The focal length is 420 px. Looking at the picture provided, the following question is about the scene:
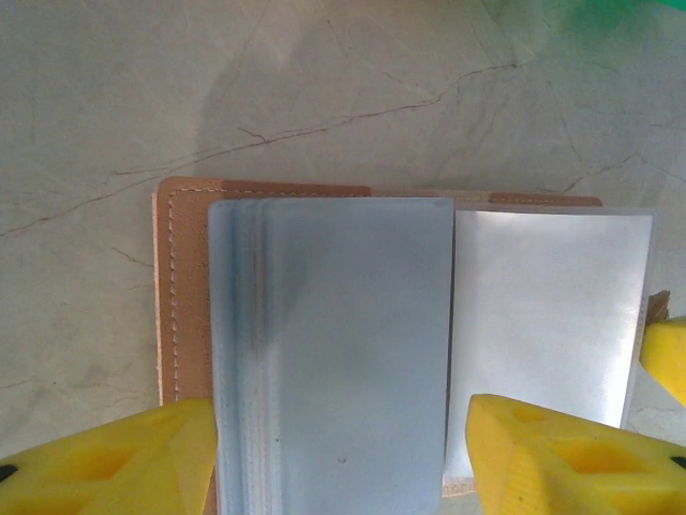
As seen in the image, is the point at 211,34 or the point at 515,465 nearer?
the point at 515,465

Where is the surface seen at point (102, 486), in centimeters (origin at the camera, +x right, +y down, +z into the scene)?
(-3.3, 3.2, 5.8)

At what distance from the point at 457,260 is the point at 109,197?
9.3 cm

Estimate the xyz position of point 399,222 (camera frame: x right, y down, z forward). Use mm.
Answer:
(16, -9, 108)

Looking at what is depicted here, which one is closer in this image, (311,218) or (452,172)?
(311,218)

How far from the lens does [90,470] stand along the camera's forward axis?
0.233ft

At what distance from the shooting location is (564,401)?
130 millimetres

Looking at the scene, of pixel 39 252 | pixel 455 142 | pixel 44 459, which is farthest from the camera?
pixel 455 142

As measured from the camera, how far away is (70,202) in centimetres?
9.2

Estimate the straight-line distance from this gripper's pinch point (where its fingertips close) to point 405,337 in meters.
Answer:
0.03

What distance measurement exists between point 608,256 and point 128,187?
0.12 m

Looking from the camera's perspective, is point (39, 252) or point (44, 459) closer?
point (44, 459)

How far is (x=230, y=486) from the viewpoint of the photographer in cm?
10.6

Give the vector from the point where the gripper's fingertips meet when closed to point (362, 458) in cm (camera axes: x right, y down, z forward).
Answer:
(0.6, 1.8, 2.0)

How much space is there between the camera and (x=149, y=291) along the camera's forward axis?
10.1 centimetres

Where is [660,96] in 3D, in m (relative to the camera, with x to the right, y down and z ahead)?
(0.146, -0.073, 0.188)

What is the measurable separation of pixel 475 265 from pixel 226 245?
7.2 cm

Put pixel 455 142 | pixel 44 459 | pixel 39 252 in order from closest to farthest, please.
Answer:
pixel 44 459
pixel 39 252
pixel 455 142

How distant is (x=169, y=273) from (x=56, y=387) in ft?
0.12

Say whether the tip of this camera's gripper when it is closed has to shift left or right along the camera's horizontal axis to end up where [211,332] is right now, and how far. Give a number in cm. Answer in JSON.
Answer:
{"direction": "left", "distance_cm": 3.1}

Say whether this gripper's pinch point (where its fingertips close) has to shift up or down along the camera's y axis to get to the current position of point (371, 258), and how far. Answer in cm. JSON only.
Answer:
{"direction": "up", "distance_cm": 3.5}

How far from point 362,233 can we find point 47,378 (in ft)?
0.26

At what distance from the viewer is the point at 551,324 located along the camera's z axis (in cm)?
12.6

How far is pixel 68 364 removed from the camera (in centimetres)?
9.5

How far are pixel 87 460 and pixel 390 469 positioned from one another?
0.255ft

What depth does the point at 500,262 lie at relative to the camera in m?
0.12

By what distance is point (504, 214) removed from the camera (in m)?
0.12
